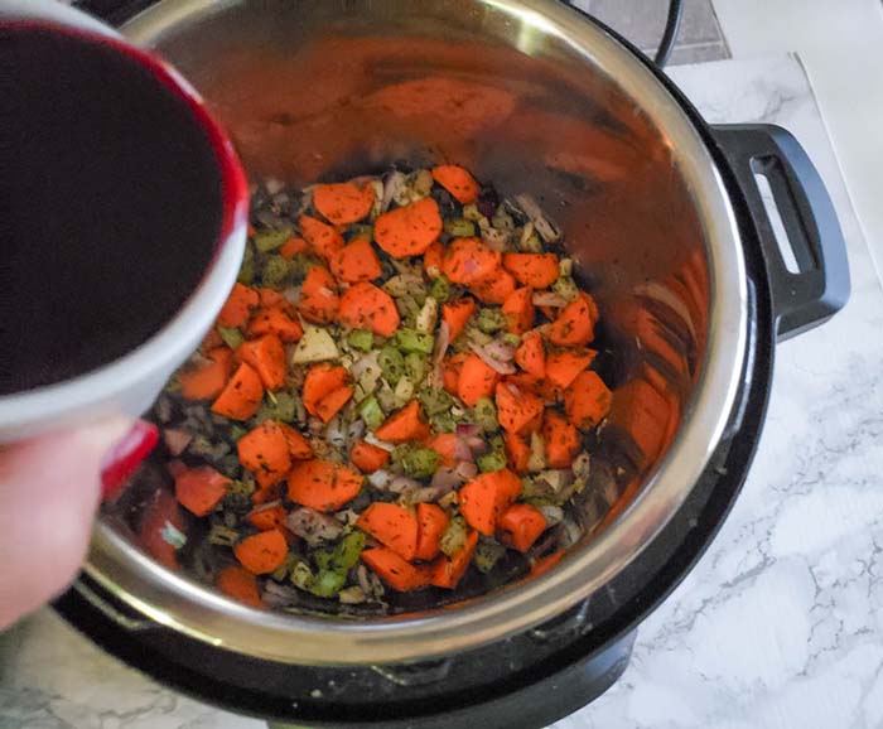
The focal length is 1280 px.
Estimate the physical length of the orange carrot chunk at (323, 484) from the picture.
2.9 centimeters
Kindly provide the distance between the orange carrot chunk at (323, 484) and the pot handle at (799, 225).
20.8 centimeters
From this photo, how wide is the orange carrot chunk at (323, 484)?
2.0 centimeters
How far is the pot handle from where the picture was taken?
46.1 centimeters
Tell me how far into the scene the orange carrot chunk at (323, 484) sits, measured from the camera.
51.3 centimeters
